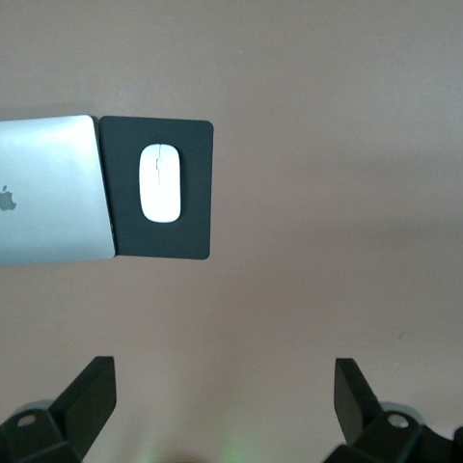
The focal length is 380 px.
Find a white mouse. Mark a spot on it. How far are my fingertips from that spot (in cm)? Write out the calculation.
Where the fingertips would meet: at (224, 377), depth: about 16.4 cm
White mouse: at (159, 181), depth: about 54.2 cm
Ahead = object depth - fingertip depth = 54.2 - 16.4 = 37.8 cm
Right of the fingertips: about -11.8 cm
Down from the fingertips: about -14.0 cm
Distance = sqrt(ahead^2 + right^2 + down^2) = sqrt(37.8^2 + (-11.8)^2 + (-14.0)^2) = 42.0 cm
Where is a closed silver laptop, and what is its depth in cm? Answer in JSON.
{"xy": [18, 204], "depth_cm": 55.5}
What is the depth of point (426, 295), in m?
0.602
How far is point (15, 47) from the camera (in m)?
0.509
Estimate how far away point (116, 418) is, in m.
0.662
